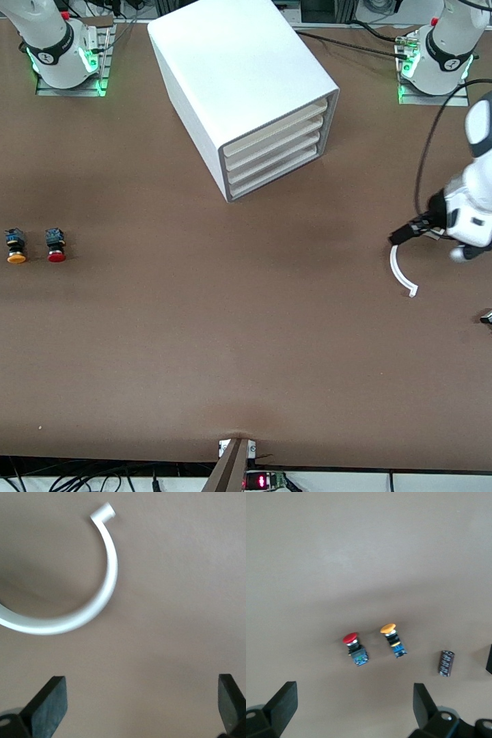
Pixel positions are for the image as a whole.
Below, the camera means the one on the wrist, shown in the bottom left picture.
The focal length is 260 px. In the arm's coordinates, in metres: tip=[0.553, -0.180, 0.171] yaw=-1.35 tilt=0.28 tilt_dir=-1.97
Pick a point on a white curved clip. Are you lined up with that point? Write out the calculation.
White curved clip: at (80, 617)
Spot straight below the gripper: (120, 600)
Gap right in the image ≈ -0.050 m
Gap up in the image ≈ -0.011 m
Image right, in the arm's axes = (cos(yaw), sin(yaw)) = (cos(-1.35), sin(-1.35)) = (0.219, -0.976)
Image up, in the arm's axes = (-sin(yaw), cos(yaw)) = (0.976, 0.219)
Move = gap right * image right + gap up * image up = -0.050 * (0.219, -0.976) + (-0.011) * (0.976, 0.219) = (-0.022, 0.046) m
Target = tip + move = (0.553, -0.180) + (-0.022, 0.046) = (0.531, -0.134) m
Length of the move = sqrt((-0.022)^2 + 0.046^2) = 0.051 m
Lined up (within 0.02 m)? 0.051 >= 0.02, so no
